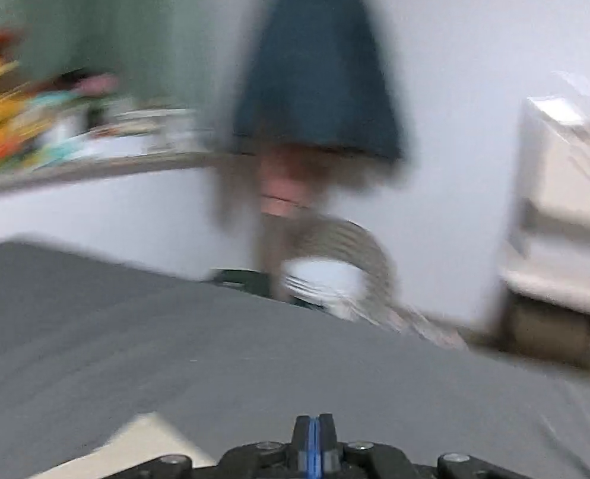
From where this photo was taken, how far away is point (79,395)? ~345 millimetres
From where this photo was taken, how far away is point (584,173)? ~1175 millimetres
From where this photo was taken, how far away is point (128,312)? ~516 millimetres
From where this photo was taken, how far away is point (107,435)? ~296 millimetres
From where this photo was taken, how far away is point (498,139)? ~1367 millimetres
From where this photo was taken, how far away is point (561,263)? ~1127 millimetres
